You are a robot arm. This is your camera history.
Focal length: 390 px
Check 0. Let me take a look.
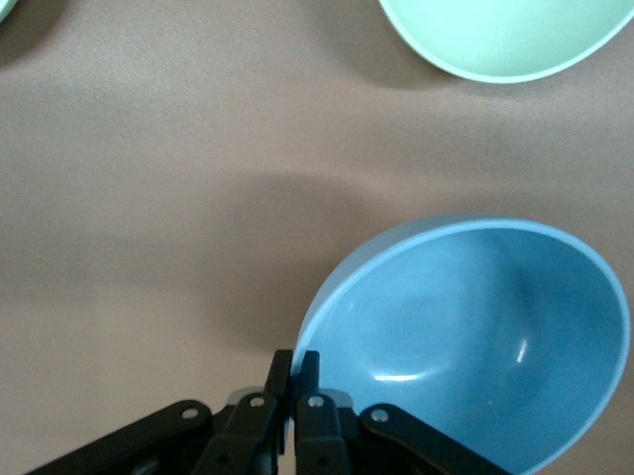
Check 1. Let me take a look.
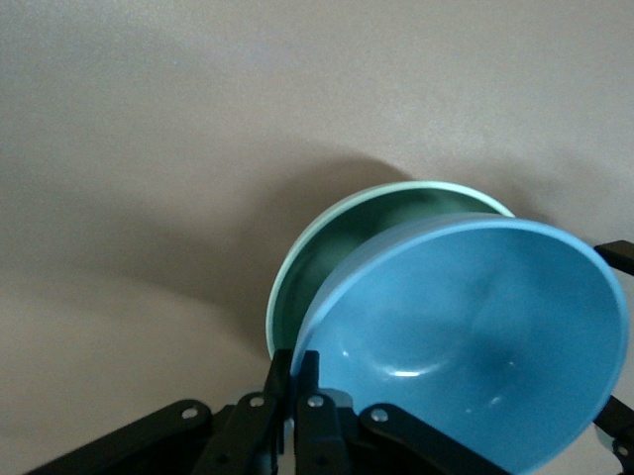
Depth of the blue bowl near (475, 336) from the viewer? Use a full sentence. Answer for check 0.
Measured from the camera, the blue bowl near (475, 336) is 0.196 m away.
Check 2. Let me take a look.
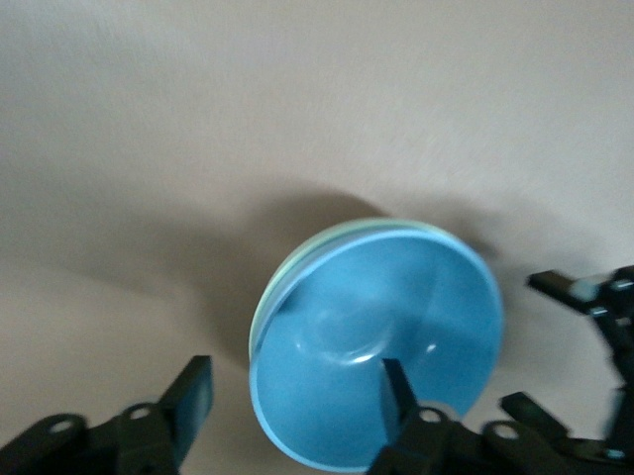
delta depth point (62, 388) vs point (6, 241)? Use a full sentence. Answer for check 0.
The depth of point (62, 388) minus the depth of point (6, 241) comes out to 0.040 m.
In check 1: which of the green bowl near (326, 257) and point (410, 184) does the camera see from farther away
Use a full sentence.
Out of the green bowl near (326, 257) and point (410, 184), the one further from the camera is the green bowl near (326, 257).
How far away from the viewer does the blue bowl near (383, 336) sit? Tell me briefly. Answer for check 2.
The blue bowl near (383, 336) sits 0.241 m from the camera.
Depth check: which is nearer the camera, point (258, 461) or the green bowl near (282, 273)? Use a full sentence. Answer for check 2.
Of point (258, 461) and the green bowl near (282, 273), the one in front from the camera's view is the green bowl near (282, 273).
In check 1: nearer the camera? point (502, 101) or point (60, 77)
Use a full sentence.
Comparing how far point (502, 101) and point (60, 77) are from the camera, the nearer is point (60, 77).
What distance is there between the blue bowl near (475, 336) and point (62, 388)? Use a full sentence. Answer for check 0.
From the blue bowl near (475, 336) to point (62, 388) it is 0.312 m.
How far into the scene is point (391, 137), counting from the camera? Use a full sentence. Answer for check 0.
By my estimate, point (391, 137) is 0.239 m from the camera.
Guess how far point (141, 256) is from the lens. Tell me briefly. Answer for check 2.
Point (141, 256) lies at roughly 0.220 m from the camera.
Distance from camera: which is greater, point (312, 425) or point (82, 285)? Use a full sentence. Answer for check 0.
As for point (312, 425) and point (82, 285), the farther away is point (82, 285).
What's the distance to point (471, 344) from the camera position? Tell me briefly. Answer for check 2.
The camera sees point (471, 344) at a depth of 0.210 m.
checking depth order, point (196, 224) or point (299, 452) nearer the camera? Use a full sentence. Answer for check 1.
From the camera's viewpoint, the closer of point (196, 224) and point (299, 452) is point (299, 452).
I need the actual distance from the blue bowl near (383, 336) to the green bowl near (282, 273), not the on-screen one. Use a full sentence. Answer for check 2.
The direct distance between the blue bowl near (383, 336) and the green bowl near (282, 273) works out to 0.100 m.
